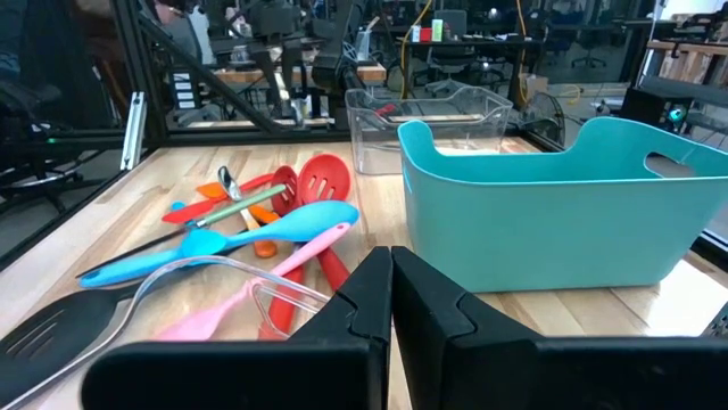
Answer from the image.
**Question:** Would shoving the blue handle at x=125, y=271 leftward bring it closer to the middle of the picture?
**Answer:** No.

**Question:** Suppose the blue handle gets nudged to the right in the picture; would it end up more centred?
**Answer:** Yes.

